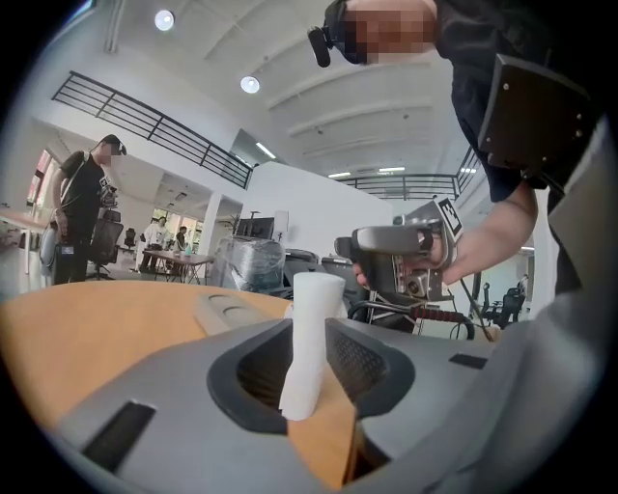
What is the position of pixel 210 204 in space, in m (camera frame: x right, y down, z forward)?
(-3.389, -1.353, 4.448)

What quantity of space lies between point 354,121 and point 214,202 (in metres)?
6.704

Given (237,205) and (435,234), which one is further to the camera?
(237,205)

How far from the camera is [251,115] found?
4.979 meters

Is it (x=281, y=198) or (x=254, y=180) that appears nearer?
(x=281, y=198)

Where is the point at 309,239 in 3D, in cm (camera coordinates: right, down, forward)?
(3.1, -7.6, 363.2)

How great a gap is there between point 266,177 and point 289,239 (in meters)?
2.790

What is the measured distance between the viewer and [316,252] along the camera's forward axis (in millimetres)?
3477

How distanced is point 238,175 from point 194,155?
6.794ft

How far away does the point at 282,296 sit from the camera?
1175mm

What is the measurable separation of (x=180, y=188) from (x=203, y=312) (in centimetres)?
655.5

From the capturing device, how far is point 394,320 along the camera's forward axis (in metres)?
1.524

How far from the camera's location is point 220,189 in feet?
15.184

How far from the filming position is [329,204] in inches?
138.87

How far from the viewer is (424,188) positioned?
166.74 inches

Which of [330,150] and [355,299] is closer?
[355,299]

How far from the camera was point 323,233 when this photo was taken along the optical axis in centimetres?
346.9
